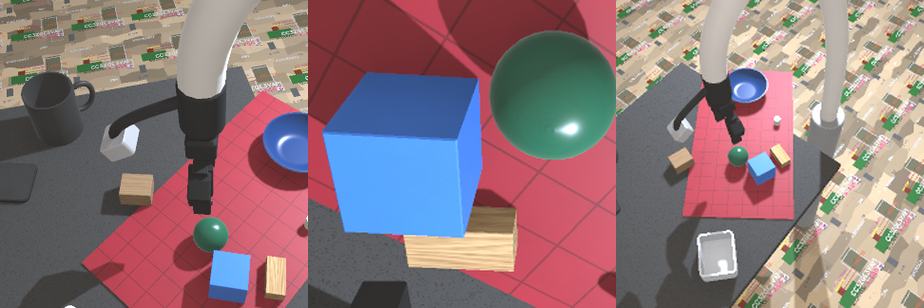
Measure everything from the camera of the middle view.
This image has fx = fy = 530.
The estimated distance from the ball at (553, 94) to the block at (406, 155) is 6 centimeters.
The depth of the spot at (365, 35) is 24 centimeters.
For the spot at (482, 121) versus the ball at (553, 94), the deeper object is the spot at (482, 121).
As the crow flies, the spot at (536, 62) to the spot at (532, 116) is 2 centimeters.
